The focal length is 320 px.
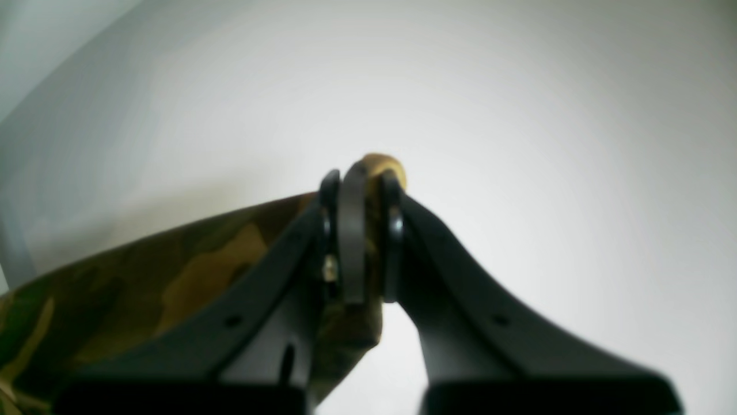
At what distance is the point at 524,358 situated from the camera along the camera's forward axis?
0.049 m

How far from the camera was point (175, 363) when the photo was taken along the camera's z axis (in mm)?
48

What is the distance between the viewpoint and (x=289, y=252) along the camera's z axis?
0.260 ft

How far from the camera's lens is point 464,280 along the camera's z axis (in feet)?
0.226

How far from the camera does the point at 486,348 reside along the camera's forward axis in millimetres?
53

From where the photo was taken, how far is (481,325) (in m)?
0.057

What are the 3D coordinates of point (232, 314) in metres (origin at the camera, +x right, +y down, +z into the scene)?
(-0.026, 0.020, 0.061)

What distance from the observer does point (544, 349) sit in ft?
0.169

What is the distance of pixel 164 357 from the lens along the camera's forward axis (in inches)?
1.96

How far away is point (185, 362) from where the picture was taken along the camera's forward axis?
1.92 inches
